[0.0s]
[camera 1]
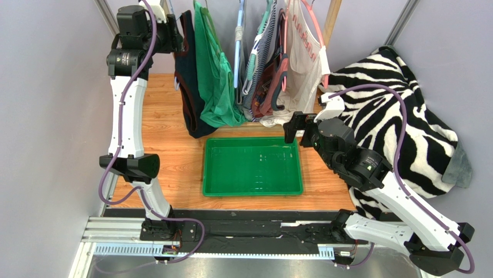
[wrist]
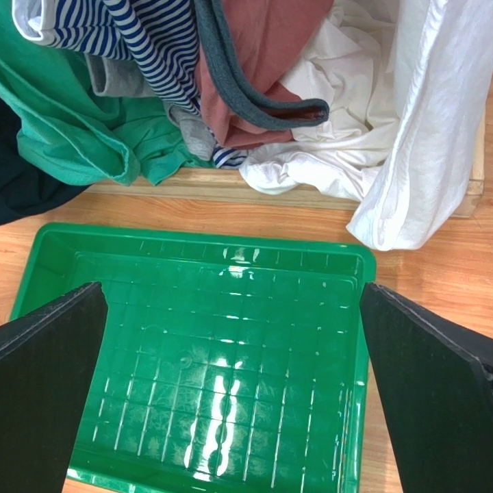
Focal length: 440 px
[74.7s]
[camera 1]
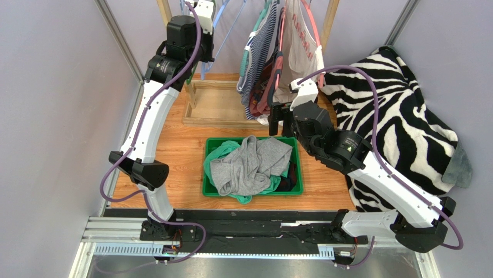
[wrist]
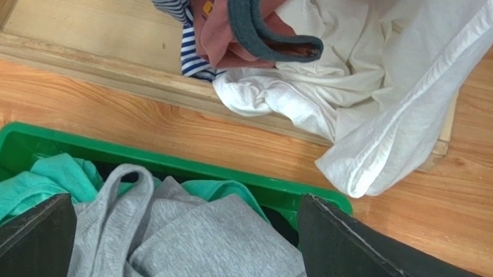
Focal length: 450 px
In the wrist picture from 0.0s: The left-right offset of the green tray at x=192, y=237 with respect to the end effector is 42 mm to the left.
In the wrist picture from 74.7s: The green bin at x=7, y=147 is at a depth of 487 mm.
